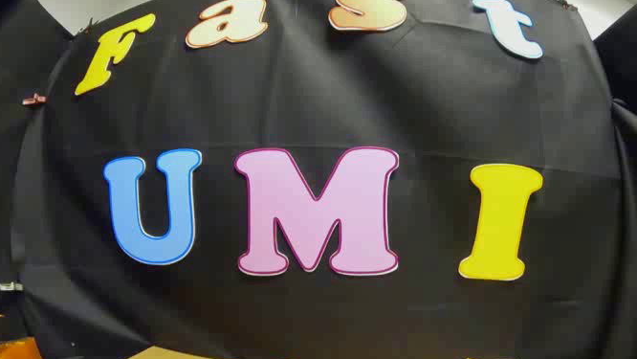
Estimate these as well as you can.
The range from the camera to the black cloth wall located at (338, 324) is 63.0 centimetres.
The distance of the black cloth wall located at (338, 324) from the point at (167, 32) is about 107.4 centimetres.
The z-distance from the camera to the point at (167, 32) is 78.1 centimetres.
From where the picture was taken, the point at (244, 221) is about 68.2 centimetres away.
